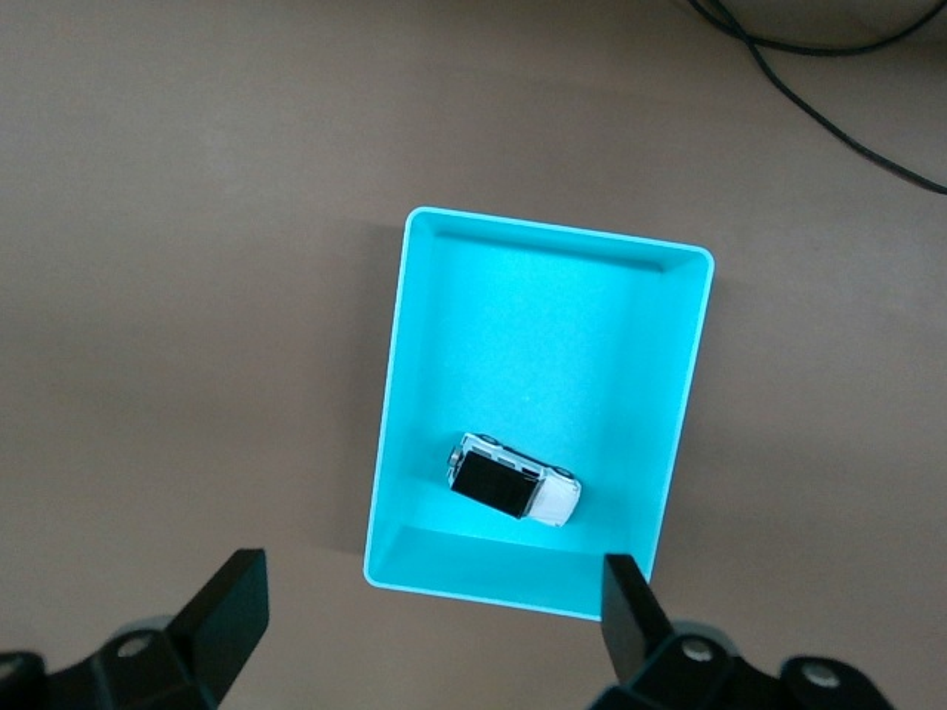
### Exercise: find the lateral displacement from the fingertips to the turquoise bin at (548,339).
Just about 0.075 meters right.

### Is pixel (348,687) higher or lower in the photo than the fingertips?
In the photo, pixel (348,687) appears lower than the fingertips.

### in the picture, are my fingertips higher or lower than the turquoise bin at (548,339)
The fingertips are lower in the picture.

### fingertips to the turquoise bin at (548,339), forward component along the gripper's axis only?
About 0.332 meters.

